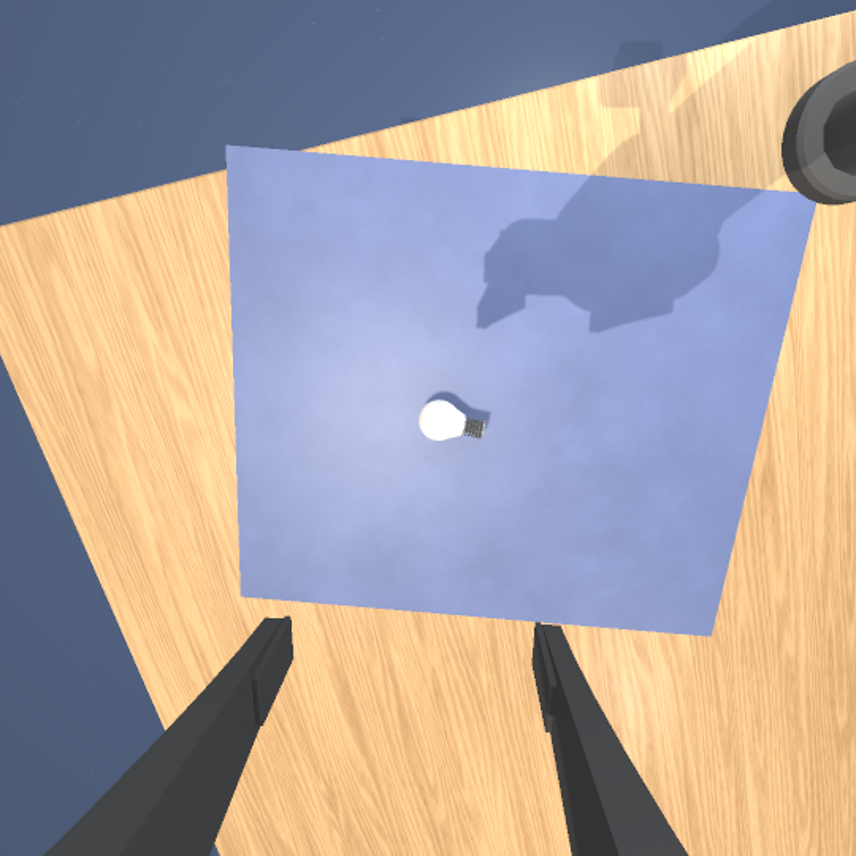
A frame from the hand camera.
Query: Report the distance the bulb lies ahead of the fingertips along the gripper's heading. Measure in centimeters. Leave out the unit.
Result: 26.0
Query: Camera-to-surface at [806, 460] range? Measure in centimeters. Leave out the unit.
Result: 42.7
Query: Is the surface at [806, 460] to the gripper's left or to its right?
Result: right
